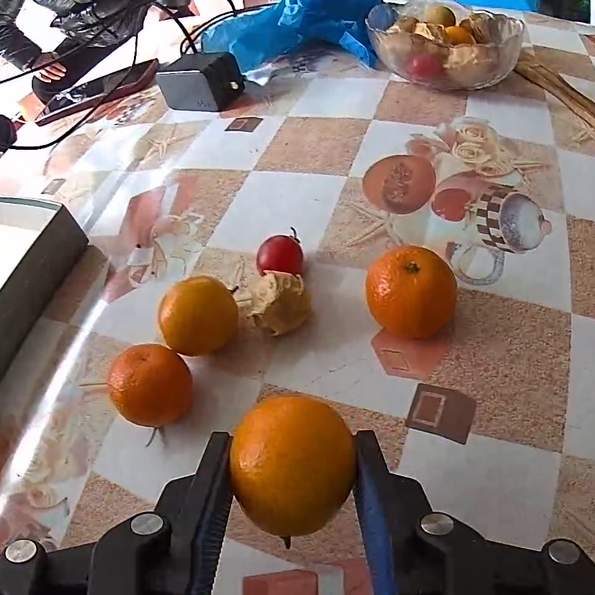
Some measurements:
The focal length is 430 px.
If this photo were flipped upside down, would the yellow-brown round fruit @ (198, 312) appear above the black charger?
yes
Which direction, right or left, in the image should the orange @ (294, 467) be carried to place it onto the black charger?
left
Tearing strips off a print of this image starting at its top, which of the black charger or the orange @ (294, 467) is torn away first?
the black charger
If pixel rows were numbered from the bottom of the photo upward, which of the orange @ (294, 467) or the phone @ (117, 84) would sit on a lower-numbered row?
the orange
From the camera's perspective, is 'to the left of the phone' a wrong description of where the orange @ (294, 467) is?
yes
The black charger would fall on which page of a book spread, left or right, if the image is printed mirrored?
right
